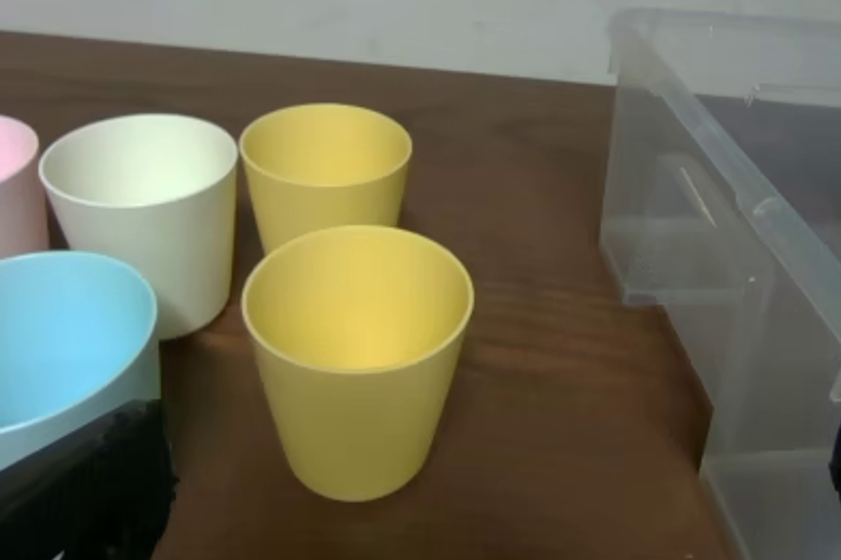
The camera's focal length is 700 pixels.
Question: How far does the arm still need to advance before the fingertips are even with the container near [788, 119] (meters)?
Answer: around 0.314m

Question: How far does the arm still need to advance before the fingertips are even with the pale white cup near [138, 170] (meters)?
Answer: around 0.224m

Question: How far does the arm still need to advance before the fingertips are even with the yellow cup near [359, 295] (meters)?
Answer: around 0.155m

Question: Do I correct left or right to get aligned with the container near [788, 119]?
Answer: right

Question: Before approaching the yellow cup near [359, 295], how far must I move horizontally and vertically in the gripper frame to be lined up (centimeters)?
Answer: 5.1cm to the left and 8.6cm down

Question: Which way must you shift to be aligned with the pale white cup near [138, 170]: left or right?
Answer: left

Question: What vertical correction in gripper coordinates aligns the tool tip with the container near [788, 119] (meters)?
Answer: 0.072m down

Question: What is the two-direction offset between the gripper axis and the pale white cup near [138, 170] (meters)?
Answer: 0.164m to the left and 0.064m down

